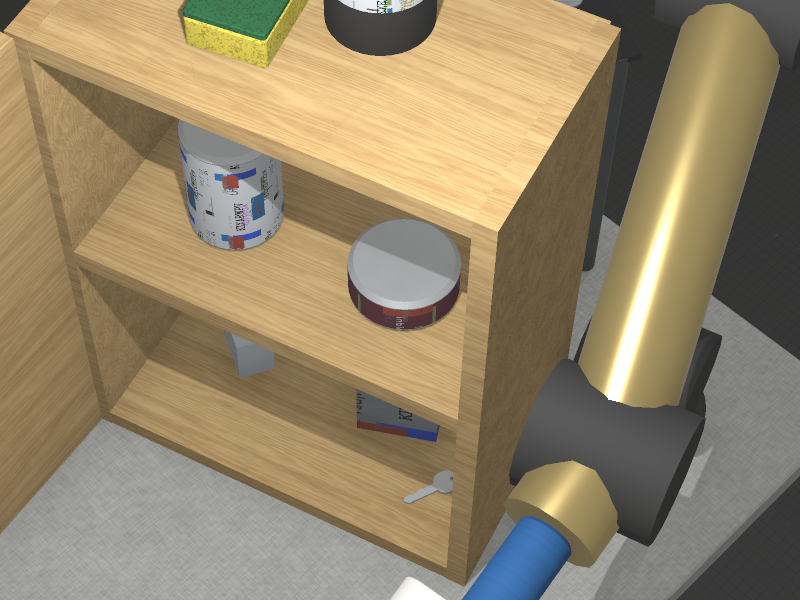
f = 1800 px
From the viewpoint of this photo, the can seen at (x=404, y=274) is 1.34 m away.
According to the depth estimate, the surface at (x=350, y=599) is 1.50 m from the camera.
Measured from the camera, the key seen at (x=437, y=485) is 1.54 m away.
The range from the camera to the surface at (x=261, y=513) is 1.54 m.
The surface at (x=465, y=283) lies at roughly 1.37 m from the camera.
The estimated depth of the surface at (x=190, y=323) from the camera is 1.63 m.
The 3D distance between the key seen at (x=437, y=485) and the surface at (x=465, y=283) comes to 0.24 m.
